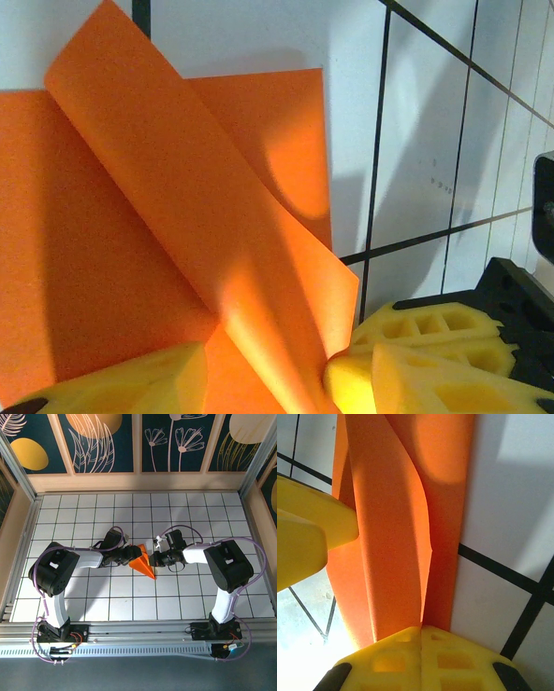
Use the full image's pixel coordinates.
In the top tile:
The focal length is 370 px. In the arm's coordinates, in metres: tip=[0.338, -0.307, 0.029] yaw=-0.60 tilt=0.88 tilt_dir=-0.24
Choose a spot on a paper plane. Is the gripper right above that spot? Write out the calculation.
Paper plane: pixel (171, 232)
Spot straight below the gripper: (259, 347)
Offset right in the picture ~ -0.021 m
Offset up in the picture ~ 0.035 m
Picture right, in the arm's axes = (cos(yaw), sin(yaw)) = (cos(-0.60), sin(-0.60)) = (0.825, -0.565)
Picture up, in the arm's axes = (-sin(yaw), cos(yaw)) = (0.565, 0.825)
Move = offset right * picture right + offset up * picture up = -0.021 * (0.825, -0.565) + 0.035 * (0.565, 0.825) = (0.002, 0.041) m
New position = tip + move = (0.338, -0.307) + (0.002, 0.041) = (0.340, -0.266) m
Distance to move = sqrt(0.002**2 + 0.041**2) = 0.041 m
Lined up (within 0.02 m)? 0.041 >= 0.02, so no
